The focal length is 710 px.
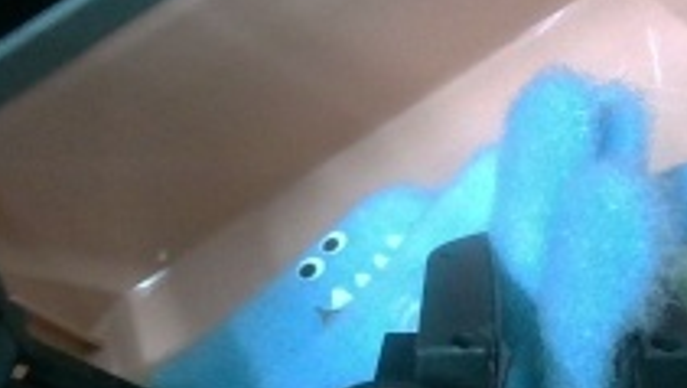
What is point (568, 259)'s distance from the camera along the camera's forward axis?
3.13 inches

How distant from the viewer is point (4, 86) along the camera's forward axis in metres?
0.194

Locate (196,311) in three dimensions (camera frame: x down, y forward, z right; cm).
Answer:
(3.8, 23.5, -4.6)

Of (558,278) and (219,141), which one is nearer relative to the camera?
(558,278)

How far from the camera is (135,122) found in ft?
0.694

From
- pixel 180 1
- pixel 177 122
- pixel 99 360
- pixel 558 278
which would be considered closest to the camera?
pixel 558 278

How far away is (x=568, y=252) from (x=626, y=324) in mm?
11

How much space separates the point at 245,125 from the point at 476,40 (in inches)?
3.14

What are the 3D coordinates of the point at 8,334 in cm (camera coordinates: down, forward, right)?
(1.8, 9.7, -4.2)

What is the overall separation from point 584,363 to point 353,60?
161 millimetres

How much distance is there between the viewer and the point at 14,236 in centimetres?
21.9

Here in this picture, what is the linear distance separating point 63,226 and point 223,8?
8.0 cm

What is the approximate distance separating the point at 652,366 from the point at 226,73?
0.164 m

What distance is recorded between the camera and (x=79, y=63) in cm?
19.7

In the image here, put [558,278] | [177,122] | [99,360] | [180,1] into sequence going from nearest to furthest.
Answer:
1. [558,278]
2. [180,1]
3. [177,122]
4. [99,360]

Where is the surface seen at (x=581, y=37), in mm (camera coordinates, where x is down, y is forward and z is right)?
(-52, 232, 79)

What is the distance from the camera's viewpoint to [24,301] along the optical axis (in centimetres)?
22.2

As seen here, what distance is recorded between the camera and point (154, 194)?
0.228m

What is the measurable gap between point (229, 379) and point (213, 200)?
12.8 cm

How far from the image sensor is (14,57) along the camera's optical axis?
0.191m

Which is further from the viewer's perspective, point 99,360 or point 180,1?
point 99,360

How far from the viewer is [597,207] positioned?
78 millimetres
